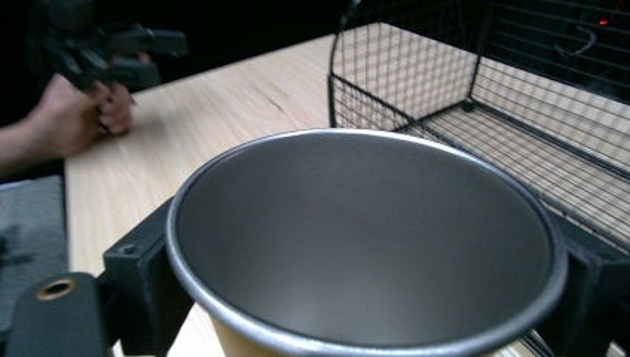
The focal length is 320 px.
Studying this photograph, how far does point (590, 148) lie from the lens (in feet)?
1.047

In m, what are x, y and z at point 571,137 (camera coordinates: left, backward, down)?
(-0.275, -0.343, -0.044)

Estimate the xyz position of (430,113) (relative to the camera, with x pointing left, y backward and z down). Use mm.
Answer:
(-140, -391, -78)

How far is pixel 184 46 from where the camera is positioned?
0.397 meters

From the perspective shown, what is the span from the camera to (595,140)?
33.6 centimetres

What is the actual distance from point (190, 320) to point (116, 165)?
9.17 inches

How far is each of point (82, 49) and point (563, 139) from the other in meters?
0.511

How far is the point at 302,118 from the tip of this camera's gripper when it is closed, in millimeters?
320

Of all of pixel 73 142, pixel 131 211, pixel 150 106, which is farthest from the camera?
pixel 150 106

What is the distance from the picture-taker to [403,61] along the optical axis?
0.520 meters

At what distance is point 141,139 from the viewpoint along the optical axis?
0.413 m

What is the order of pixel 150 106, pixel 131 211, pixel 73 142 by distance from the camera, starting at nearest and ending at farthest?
pixel 131 211
pixel 73 142
pixel 150 106

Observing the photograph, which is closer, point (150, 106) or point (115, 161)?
point (115, 161)

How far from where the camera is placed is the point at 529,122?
0.369 meters

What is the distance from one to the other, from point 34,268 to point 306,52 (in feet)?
4.011

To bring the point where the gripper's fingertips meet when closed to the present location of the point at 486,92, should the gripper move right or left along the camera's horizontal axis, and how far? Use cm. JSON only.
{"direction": "right", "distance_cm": 21.8}

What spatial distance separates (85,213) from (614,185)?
500mm

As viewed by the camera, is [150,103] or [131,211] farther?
[150,103]

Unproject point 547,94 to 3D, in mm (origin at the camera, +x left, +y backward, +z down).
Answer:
(-296, -406, -106)

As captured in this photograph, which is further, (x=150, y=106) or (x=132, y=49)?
(x=150, y=106)

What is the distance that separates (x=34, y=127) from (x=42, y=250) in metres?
1.123

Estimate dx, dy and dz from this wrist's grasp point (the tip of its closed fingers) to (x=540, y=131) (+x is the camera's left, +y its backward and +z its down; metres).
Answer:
(-0.238, -0.239, -0.058)

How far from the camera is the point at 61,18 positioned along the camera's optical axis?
0.316 meters

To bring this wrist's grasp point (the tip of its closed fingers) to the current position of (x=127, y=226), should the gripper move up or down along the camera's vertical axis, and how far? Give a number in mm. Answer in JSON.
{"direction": "down", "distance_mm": 39}

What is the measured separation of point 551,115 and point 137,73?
1.495 ft

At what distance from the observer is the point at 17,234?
1.237m

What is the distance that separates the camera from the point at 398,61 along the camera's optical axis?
1.732 ft
